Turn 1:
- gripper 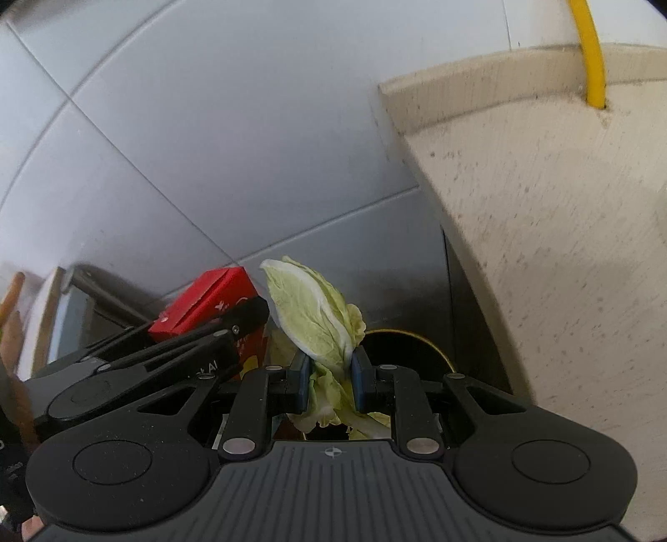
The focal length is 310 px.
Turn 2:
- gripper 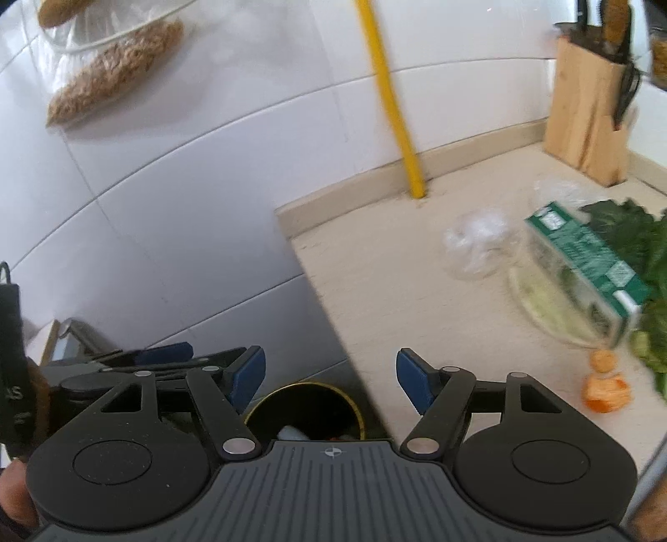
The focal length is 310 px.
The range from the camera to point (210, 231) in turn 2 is 38.1 cm.
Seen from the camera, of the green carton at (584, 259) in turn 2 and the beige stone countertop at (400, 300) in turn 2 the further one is the beige stone countertop.
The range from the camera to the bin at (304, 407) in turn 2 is 59.2 cm.
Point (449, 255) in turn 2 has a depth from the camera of 29.7 cm.
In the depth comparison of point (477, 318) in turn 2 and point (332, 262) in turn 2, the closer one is point (477, 318) in turn 2.
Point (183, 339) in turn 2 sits 45.7 cm from the camera.
